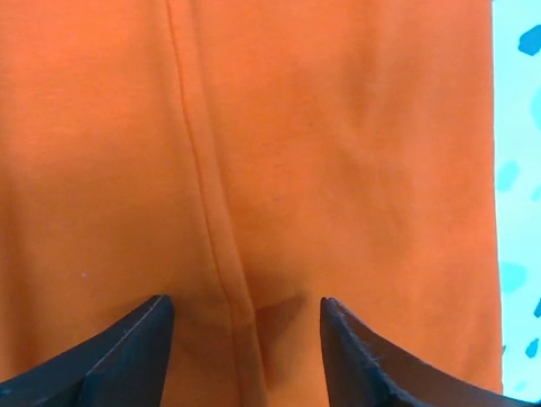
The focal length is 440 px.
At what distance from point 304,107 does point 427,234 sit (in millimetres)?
72

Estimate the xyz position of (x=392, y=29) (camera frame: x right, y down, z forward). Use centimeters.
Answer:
(4.4, -6.3, 16.2)

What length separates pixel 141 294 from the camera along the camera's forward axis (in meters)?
0.145

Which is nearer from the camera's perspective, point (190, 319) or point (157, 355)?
point (157, 355)

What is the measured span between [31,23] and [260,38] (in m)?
0.068

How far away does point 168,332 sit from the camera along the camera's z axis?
13.8 cm

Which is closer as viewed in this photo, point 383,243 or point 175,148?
point 175,148

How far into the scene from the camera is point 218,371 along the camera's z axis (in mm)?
154

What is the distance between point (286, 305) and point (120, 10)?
111 millimetres

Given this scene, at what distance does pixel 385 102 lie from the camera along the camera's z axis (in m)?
0.165

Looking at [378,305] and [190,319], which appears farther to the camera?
[378,305]

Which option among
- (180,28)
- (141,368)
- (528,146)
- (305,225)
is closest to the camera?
(141,368)

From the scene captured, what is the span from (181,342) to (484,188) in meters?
0.133

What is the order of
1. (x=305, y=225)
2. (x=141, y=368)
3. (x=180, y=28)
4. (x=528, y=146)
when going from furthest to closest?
(x=528, y=146) > (x=305, y=225) > (x=180, y=28) > (x=141, y=368)

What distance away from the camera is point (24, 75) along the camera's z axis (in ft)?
0.420

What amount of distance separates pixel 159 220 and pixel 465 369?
14.6 centimetres

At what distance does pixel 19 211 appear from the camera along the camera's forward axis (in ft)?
0.430

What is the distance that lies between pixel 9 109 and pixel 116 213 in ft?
0.137

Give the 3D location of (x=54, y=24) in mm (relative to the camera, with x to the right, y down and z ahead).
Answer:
(-62, -52, 129)

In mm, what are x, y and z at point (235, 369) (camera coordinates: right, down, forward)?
(-13, 60, 155)

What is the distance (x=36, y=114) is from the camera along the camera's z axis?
130 mm

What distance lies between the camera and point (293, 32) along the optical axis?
0.150 metres

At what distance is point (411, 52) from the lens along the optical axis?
166 mm
